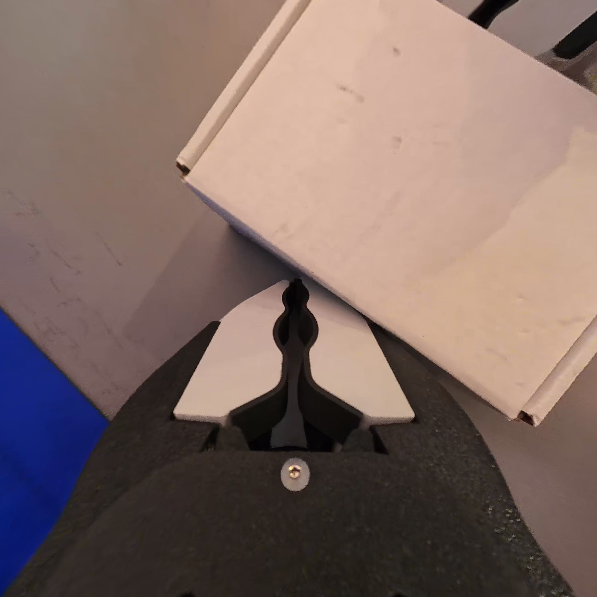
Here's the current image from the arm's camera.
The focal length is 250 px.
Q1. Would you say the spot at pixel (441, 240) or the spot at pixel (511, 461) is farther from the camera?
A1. Comparing how far the spot at pixel (441, 240) and the spot at pixel (511, 461) are from the camera, the farther is the spot at pixel (511, 461).

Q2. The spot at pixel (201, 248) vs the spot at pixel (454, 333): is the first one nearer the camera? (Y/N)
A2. N

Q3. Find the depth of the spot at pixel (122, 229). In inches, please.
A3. The camera depth at the spot at pixel (122, 229) is 6.2 inches.

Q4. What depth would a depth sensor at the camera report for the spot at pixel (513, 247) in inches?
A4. Judging by eye, the spot at pixel (513, 247) is 3.3 inches from the camera.

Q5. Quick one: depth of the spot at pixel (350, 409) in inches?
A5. The spot at pixel (350, 409) has a depth from the camera of 2.6 inches.

